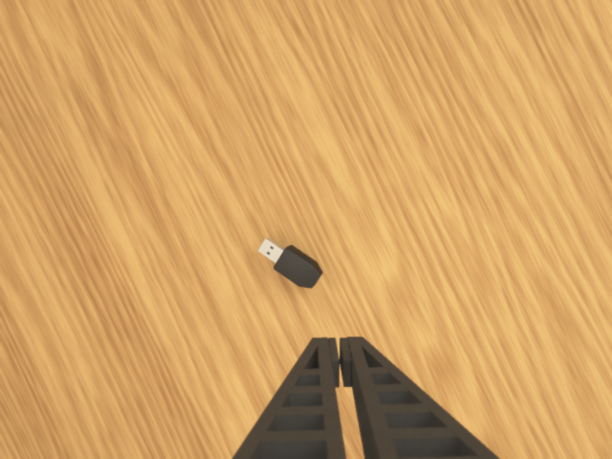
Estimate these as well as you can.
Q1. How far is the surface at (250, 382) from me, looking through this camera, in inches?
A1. It's about 11.1 in away.

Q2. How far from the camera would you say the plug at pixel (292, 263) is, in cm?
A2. Estimated at 25.6 cm.

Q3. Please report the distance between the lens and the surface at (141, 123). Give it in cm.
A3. About 28.0 cm from the camera.

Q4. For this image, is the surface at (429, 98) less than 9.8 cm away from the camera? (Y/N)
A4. N

